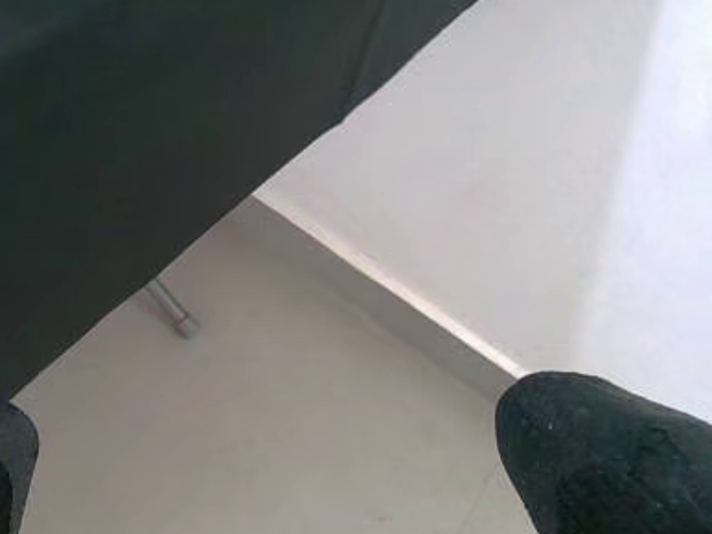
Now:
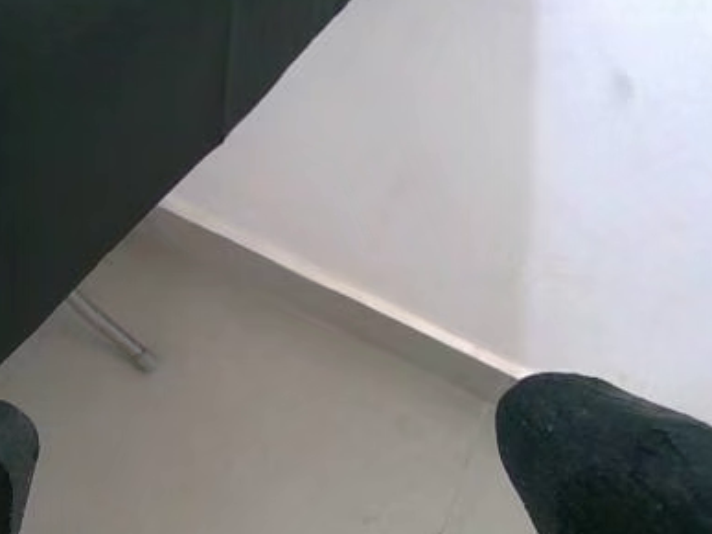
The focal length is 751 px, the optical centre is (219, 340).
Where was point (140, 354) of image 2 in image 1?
[183, 319]
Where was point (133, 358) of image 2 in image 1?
[175, 322]
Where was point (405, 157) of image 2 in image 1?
[484, 163]
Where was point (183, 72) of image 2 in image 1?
[324, 45]
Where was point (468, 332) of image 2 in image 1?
[514, 349]
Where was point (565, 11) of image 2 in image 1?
[681, 39]
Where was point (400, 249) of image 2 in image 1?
[461, 255]
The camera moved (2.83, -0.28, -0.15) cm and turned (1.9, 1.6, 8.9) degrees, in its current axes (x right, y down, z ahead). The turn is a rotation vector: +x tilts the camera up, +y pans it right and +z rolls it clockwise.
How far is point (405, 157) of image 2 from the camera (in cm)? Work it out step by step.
Same point in image 1: (484, 163)
Lens distortion: small
Without the rotation = (484, 163) rotated by (-1.9, -1.6, -8.9) degrees = (431, 154)
Parallax in x = 431 - 405 = 26 px
Pixels from centre = 431 - 219 = 212 px
Depth = (focal length · move right - pixels from centre · move ahead) / parallax = (751 · 2.83 - 212 · (-0.15)) / 26 = (2125.33 - (-31.8)) / 26 = 2157.13 / 26 = 83.0 cm
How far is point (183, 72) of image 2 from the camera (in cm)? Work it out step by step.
Same point in image 1: (324, 45)
Lens distortion: small
Without the rotation = (324, 45) rotated by (-1.9, -1.6, -8.9) degrees = (257, 63)
Parallax in x = 257 - 183 = 74 px
Pixels from centre = 257 - 219 = 38 px
Depth = (focal length · move right - pixels from centre · move ahead) / parallax = (751 · 2.83 - 38 · (-0.15)) / 74 = (2125.33 - (-5.7)) / 74 = 2131.03 / 74 = 28.8 cm
